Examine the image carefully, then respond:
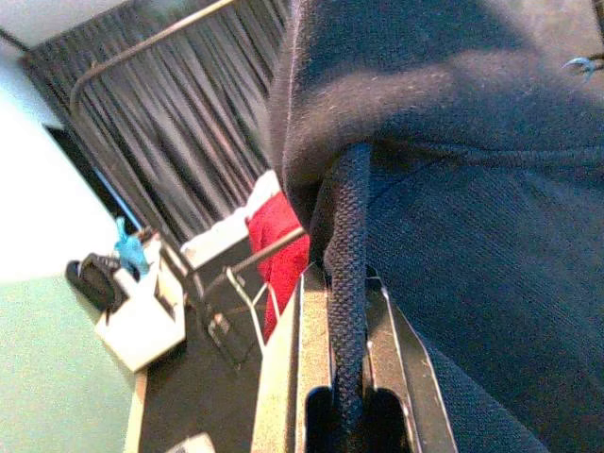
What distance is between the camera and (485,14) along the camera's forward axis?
114 millimetres

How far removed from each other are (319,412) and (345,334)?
1.4 centimetres

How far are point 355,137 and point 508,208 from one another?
56mm

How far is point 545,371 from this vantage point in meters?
0.106

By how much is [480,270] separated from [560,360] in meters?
0.033

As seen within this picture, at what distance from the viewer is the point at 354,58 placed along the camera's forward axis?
0.101m

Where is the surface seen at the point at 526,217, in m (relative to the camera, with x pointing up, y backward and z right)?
(0.003, -0.114, 0.066)

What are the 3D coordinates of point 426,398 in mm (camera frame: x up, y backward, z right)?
(-28, -63, 20)

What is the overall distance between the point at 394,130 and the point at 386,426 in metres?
0.070

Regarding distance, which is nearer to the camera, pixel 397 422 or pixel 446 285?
pixel 397 422

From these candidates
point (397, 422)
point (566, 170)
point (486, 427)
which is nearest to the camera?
point (397, 422)

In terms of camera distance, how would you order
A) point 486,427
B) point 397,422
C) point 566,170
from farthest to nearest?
point 566,170 → point 486,427 → point 397,422

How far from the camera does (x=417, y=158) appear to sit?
0.106 m

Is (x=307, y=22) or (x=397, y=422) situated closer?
(x=397, y=422)

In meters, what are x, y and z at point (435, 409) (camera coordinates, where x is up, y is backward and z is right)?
(-0.030, -0.062, 0.021)

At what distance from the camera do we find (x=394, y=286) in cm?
10.5

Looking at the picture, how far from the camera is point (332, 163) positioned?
0.090 metres

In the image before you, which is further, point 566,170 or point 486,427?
point 566,170

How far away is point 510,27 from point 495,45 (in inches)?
0.61

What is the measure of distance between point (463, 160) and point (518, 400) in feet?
0.224

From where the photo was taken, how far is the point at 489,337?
10.6cm

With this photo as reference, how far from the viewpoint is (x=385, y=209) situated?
10.7 centimetres

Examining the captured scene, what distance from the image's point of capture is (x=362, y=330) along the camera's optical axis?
0.238ft
